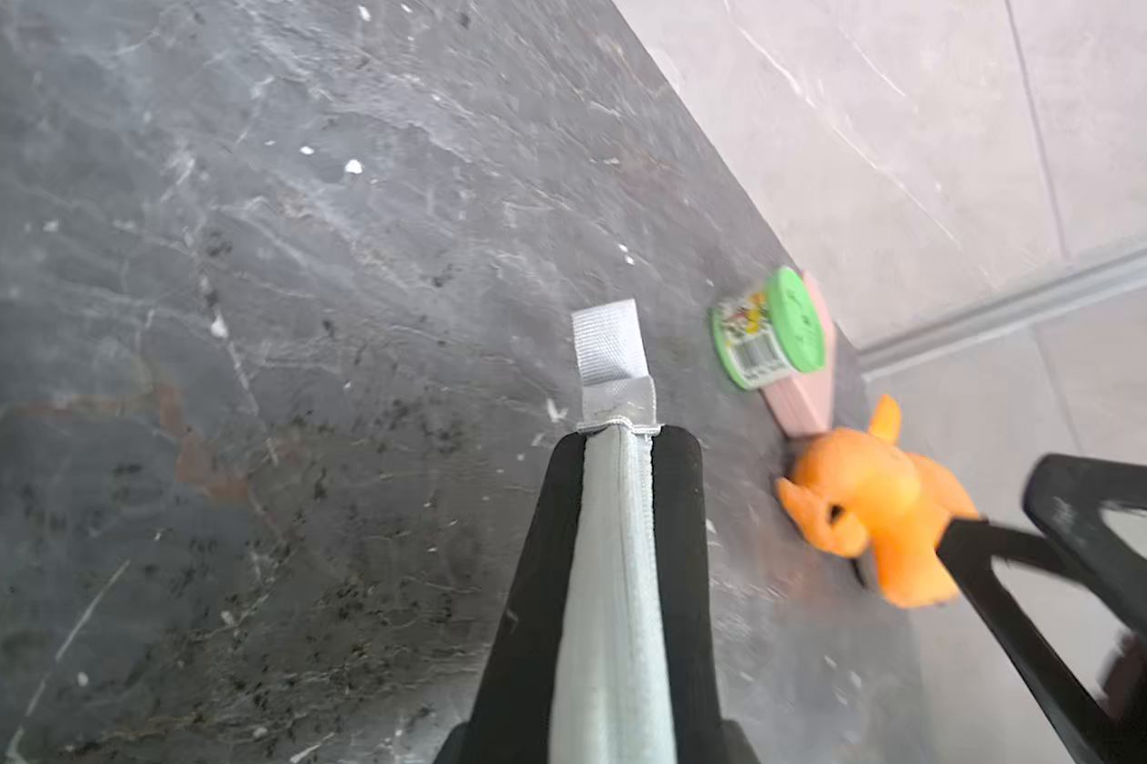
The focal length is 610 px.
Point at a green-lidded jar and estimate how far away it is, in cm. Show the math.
Pixel: (765, 325)
Edges: (751, 291), (784, 376)
Size in the image = √((784 - 751)² + (376 - 291)²) = 91 px
True size ≈ 5.7 cm
Depth = focal length · true size / size in the image = 610 · 5.7 / 91 = 38.2 cm
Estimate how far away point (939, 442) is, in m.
0.72
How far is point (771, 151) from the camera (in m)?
0.55
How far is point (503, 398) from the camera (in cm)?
23.7
